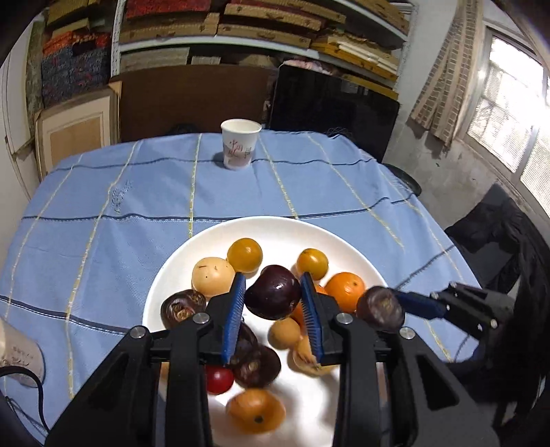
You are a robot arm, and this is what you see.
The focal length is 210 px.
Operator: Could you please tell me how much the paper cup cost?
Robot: I'm afraid I can't tell the cup's price from a photo.
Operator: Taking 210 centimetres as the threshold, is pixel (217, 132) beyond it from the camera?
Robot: no
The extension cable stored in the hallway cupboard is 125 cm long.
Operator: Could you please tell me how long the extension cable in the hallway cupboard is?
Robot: The extension cable is 125 cm long.
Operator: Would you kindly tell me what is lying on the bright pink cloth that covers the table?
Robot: The cloth is actually blue rather than pink, and a plate of round items and a cup are on it.
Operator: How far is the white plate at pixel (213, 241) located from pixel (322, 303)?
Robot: roughly 16.1 centimetres
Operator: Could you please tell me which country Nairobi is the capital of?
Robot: Kenya.
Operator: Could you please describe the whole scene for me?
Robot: A black gripper is holding a dark, shiny round item above a white plate of round, fruit-like items in orange, tan, red and dark brown. The plate rests on a blue cloth with yellow and dark lines, and a paper cup stands further back. Behind it are shelves stacked with flat items, and there is a window on the right.
